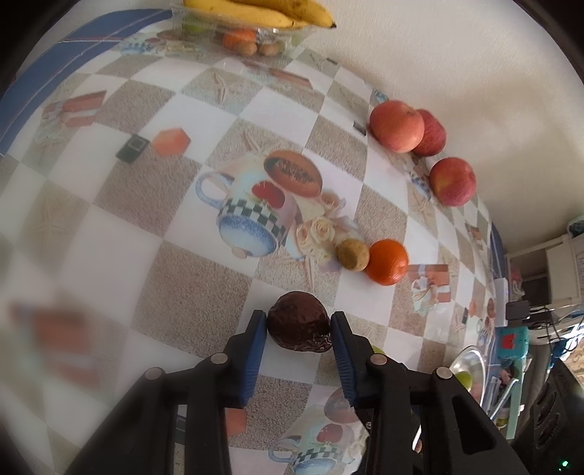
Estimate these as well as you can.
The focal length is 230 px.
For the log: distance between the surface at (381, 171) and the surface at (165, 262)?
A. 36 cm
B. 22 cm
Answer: B.
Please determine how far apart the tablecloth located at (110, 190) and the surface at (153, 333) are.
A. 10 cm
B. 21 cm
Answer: A.
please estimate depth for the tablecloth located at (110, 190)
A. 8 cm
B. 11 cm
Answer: B.
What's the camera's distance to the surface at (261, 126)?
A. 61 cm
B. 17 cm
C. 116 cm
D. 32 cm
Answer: B.
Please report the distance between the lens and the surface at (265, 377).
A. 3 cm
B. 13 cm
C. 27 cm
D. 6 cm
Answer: B.
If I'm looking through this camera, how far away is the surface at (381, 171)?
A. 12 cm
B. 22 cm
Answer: B.
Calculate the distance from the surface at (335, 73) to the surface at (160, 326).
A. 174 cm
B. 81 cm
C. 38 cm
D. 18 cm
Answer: C.
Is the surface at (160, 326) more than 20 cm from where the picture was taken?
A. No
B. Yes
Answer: A.
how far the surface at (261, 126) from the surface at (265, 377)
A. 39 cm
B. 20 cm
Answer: B.
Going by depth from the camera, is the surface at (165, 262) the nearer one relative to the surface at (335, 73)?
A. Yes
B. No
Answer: A.
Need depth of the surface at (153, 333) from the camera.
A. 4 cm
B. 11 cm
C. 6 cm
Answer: B.
